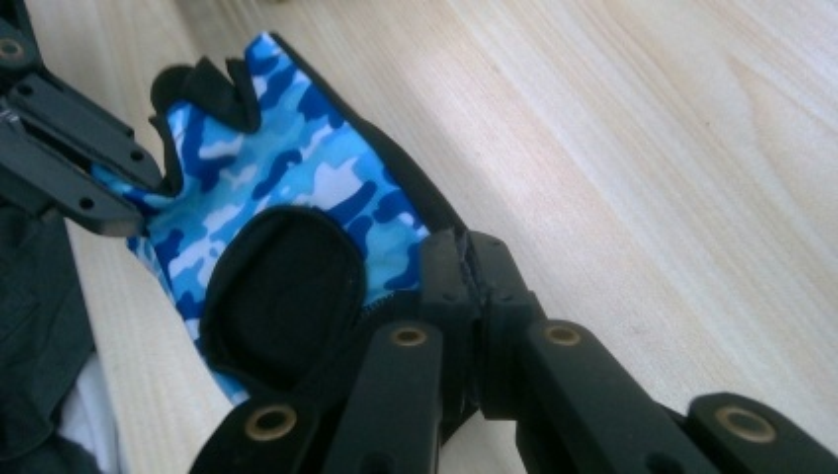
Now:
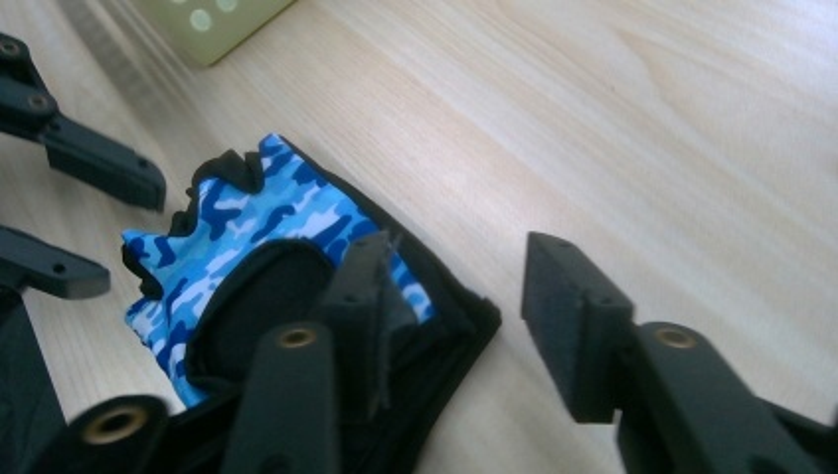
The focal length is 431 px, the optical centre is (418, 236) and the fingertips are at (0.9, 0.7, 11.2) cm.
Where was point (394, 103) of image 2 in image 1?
[468, 88]
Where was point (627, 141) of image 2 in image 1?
[709, 186]
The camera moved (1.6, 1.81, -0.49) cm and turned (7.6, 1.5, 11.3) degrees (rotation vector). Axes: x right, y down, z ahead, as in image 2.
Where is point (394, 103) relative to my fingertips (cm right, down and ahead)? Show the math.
Same point in image 1: (468, 88)
Lens distortion: small
Without the rotation = (468, 88) rotated by (-7.6, -1.5, -11.3) degrees = (432, 144)
Disparity in y = 144 - 103 = 41 px
Pixels from centre = 144 - 236 = -92 px
Depth = (focal length * move down - pixels from centre * move ahead) / disparity = (431 * 1.81 - (-92) * (-0.49)) / 41 = (780.11 - 45.08) / 41 = 735.03 / 41 = 17.9 cm
Right of the camera = (x - centre x) * depth / focal length = (394 - 418) * 17.9 / 431 = -1.0 cm
Down from the camera = (y - centre y) * depth / focal length = (103 - 236) * 17.9 / 431 = -5.5 cm
From the fingertips = (right, down, depth) - fingertips = (-1.0, -5.5, 17.9) - (0.9, 0.7, 11.2) = (-1.9, -6.2, 6.7) cm
Between the fingers? no
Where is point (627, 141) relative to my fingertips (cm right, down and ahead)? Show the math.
Same point in image 1: (709, 186)
Lens distortion: small
Without the rotation = (709, 186) rotated by (-7.6, -1.5, -11.3) degrees = (679, 190)
Disparity in x = 679 - 627 = 52 px
Pixels from centre = 679 - 418 = 261 px
Depth = (focal length * move right - pixels from centre * move ahead) / disparity = (431 * 1.6 - 261 * (-0.49)) / 52 = (689.6 - (-127.89)) / 52 = 817.49 / 52 = 15.7 cm
Right of the camera = (x - centre x) * depth / focal length = (627 - 418) * 15.7 / 431 = 7.6 cm
Down from the camera = (y - centre y) * depth / focal length = (141 - 236) * 15.7 / 431 = -3.5 cm
From the fingertips = (right, down, depth) - fingertips = (7.6, -3.5, 15.7) - (0.9, 0.7, 11.2) = (6.7, -4.2, 4.5) cm
Between the fingers? no
